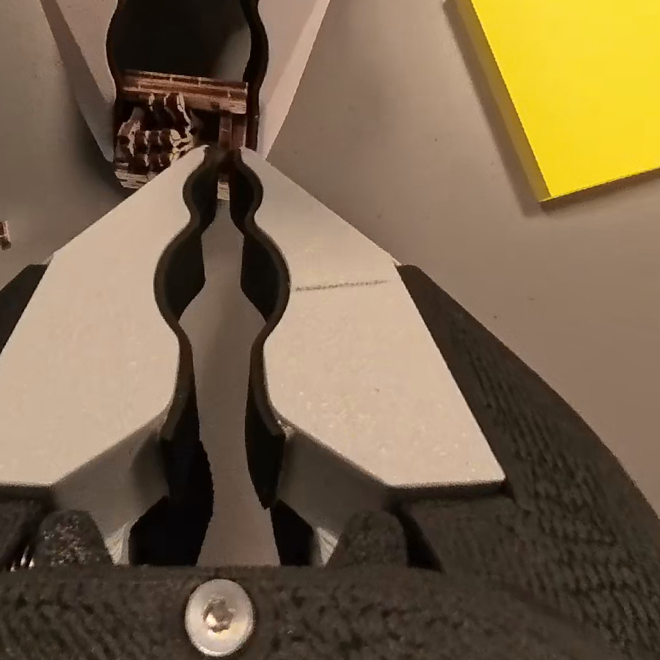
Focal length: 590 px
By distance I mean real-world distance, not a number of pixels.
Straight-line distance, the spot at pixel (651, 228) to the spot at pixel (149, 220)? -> 16.8 cm.
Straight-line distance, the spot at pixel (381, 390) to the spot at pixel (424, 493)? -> 1.4 cm.
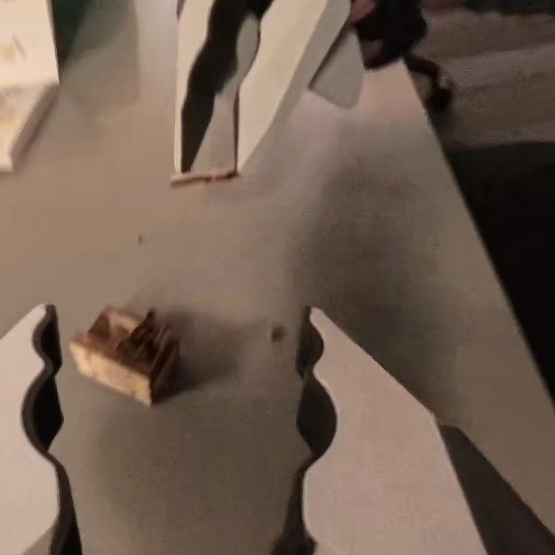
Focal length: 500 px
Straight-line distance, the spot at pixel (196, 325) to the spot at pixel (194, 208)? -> 7.5 cm.
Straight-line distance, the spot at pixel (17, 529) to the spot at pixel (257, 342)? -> 15.6 cm.
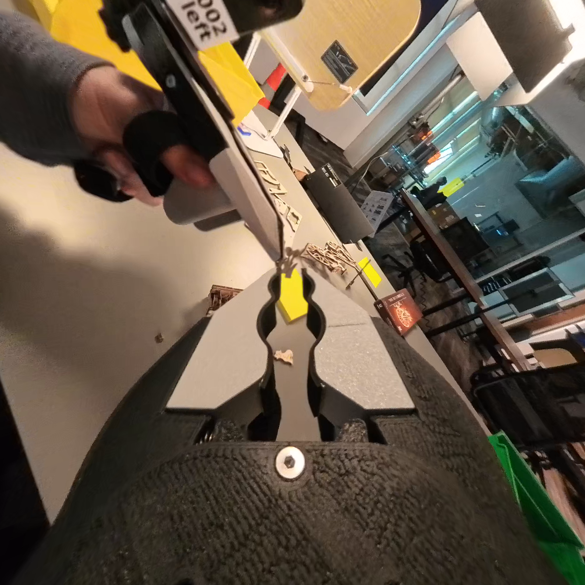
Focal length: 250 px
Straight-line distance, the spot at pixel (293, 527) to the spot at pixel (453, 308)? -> 567.4 cm.
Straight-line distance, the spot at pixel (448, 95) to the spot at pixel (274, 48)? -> 648.3 cm.
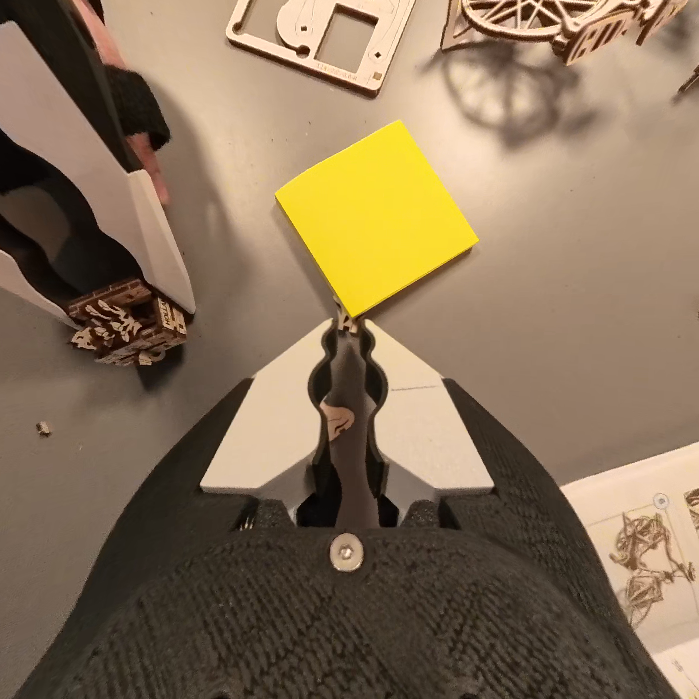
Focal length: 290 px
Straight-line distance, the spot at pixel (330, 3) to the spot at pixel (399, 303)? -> 16.9 cm.
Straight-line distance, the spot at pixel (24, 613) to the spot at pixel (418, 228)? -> 27.9 cm.
